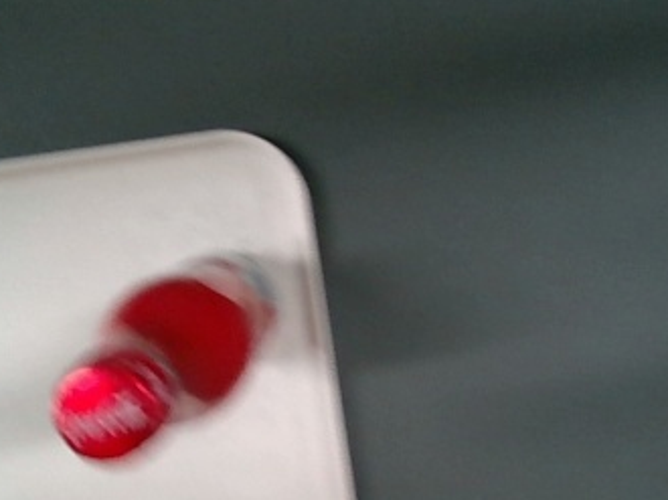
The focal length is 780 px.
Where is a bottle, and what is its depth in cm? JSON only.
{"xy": [181, 341], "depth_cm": 25.3}
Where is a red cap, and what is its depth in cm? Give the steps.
Position in the image: (112, 401)
Edges: (58, 432), (170, 376)
Size in the image = √((170 − 58)² + (432 − 376)²) = 125 px
Real size ≈ 3.6 cm
Depth = focal length × real size ÷ size in the image = 780 × 3.6 ÷ 125 = 22.5 cm
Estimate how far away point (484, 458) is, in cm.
38.9
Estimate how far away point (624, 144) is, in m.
0.365
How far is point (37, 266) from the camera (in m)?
0.359
